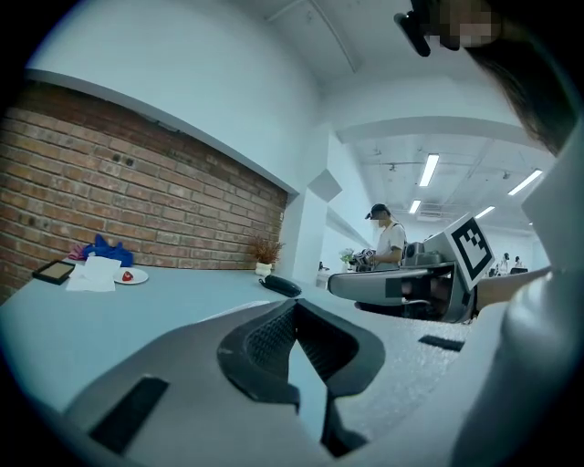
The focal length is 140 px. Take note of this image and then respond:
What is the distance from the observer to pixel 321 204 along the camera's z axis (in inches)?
51.62

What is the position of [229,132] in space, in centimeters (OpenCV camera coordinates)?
(-34.0, -53.1, 59.9)

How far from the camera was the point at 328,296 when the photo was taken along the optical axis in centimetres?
67.9

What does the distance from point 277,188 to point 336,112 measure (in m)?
1.085

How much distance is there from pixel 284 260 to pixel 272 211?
1.333 feet

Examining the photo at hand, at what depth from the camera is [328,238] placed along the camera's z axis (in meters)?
2.098

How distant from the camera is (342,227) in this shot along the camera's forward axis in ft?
7.794

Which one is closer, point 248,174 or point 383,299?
point 383,299

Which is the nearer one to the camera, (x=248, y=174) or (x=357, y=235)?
(x=248, y=174)

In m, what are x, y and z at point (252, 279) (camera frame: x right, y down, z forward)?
(-0.233, 0.267, 0.739)

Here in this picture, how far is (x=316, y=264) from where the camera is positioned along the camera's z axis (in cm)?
130.0

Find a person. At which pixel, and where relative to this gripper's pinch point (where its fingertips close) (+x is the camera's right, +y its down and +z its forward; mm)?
(391, 239), offset (877, 10, 991)

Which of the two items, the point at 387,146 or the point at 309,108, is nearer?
the point at 309,108

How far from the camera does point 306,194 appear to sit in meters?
1.104

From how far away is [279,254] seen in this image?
1.124 metres

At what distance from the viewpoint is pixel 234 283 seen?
618 millimetres

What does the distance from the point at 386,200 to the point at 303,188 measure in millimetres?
4481

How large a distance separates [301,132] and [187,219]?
1137mm
